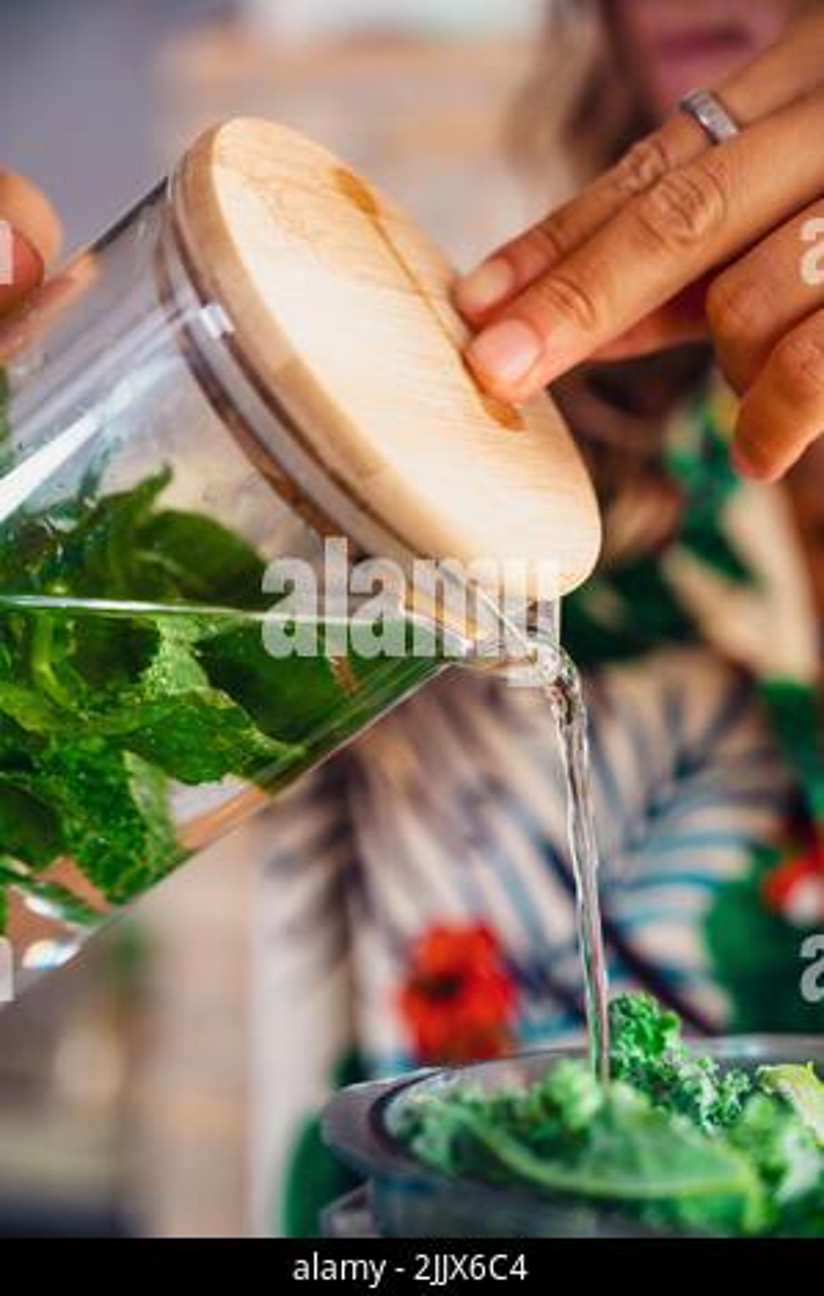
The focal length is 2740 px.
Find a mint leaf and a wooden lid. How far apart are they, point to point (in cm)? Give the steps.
Mint leaf: pixel (111, 817), depth ≈ 50.2 cm
Wooden lid: pixel (376, 357), depth ≈ 49.0 cm
Gap across the image ≈ 9.6 cm
Depth gap = 50.2 − 49.0 = 1.2 cm
Straight-line distance = √(gap across the image² + depth gap²) = √(9.6² + 1.2²) = 9.7 cm
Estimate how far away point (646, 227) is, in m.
0.569
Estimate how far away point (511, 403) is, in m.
0.540
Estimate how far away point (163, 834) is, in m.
0.515
